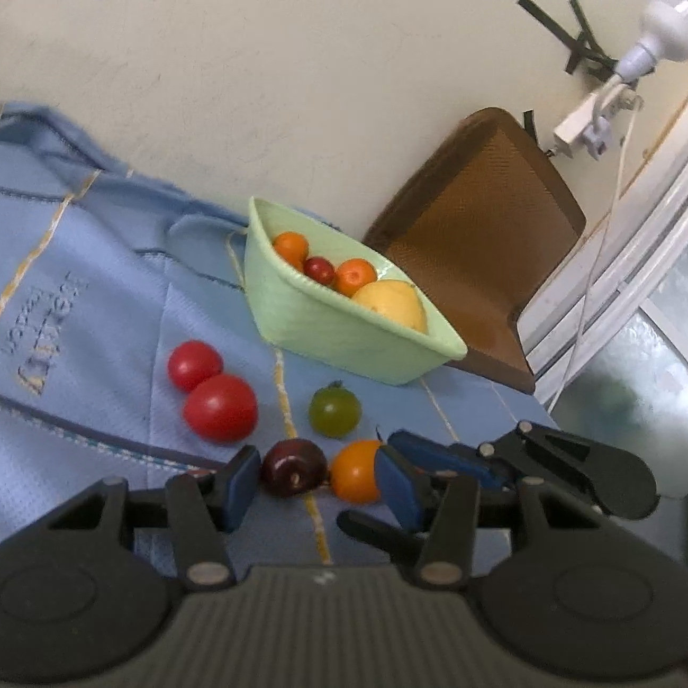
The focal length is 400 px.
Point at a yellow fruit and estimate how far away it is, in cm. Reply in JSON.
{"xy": [395, 299], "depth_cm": 27.3}
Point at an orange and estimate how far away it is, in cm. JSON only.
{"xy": [351, 471], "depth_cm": 16.7}
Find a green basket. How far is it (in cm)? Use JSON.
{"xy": [298, 314], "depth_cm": 22.3}
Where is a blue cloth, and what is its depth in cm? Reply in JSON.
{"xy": [65, 400], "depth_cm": 12.9}
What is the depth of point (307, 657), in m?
0.040
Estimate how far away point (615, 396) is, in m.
0.522
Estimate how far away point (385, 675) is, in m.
0.037
